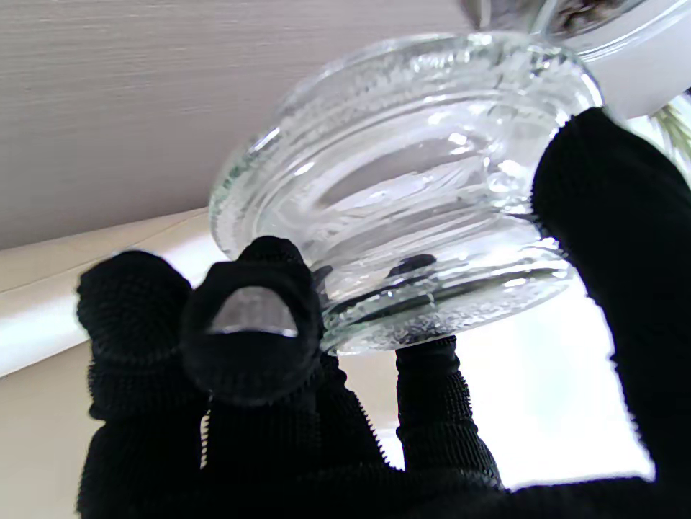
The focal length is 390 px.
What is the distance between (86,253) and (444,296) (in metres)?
0.39

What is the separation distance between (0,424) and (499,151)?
407mm

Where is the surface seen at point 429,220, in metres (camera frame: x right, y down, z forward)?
(0.019, -0.009, 0.094)

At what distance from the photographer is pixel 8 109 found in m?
0.23

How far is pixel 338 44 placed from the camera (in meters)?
0.29

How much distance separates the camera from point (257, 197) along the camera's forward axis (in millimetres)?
91

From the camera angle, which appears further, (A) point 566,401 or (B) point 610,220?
(A) point 566,401

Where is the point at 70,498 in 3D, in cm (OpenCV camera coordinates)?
(-21.5, 18.7, 29.1)

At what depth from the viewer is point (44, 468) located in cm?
29.2

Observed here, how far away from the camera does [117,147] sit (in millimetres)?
291

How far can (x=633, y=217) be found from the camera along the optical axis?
0.213 ft

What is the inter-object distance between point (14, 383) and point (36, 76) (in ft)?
0.83

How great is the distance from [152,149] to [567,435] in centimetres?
47.3

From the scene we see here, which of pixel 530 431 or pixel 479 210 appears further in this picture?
pixel 530 431

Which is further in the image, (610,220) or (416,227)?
(416,227)

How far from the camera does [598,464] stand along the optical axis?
0.40 m

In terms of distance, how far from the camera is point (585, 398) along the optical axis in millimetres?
436
